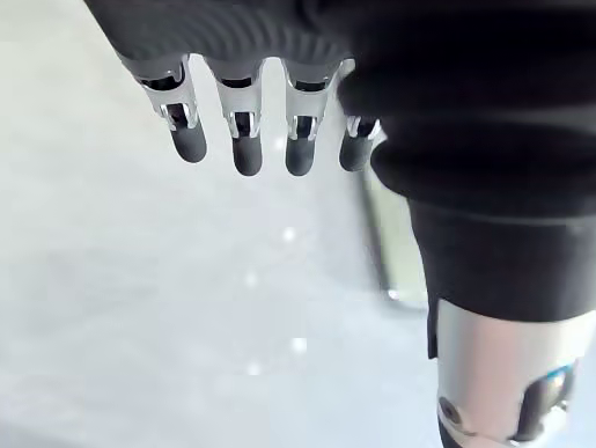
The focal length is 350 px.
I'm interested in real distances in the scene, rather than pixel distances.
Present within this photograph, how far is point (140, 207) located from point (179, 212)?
0.015m

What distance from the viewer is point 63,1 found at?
18.4 centimetres

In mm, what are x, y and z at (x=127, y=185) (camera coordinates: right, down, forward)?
(-71, -16, 151)

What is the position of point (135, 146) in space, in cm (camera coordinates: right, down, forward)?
(-7.2, -3.5, 16.0)

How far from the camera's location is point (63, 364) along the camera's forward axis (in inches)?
4.59

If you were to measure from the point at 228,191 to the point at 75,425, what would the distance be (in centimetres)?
9.9

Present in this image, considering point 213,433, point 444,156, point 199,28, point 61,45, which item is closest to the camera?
point 444,156

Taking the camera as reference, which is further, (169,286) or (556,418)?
(169,286)

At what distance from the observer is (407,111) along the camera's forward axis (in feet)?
0.186

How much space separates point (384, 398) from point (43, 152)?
170 mm

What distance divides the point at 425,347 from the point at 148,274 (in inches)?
4.84

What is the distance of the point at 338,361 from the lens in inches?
5.65

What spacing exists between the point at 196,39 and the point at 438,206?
0.218 ft

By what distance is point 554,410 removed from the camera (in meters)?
0.076

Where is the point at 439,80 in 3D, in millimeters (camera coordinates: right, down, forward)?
(21, -22, 52)

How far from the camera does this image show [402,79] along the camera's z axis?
5.6cm

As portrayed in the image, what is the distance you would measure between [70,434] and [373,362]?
107 mm

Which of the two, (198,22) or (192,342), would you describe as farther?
(192,342)

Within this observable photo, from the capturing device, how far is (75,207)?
5.53 inches

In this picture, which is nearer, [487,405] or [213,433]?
[487,405]

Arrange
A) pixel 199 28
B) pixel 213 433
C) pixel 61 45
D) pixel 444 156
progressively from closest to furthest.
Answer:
pixel 444 156 < pixel 199 28 < pixel 213 433 < pixel 61 45

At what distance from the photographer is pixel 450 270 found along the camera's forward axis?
6.6cm

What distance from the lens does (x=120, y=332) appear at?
0.411 feet
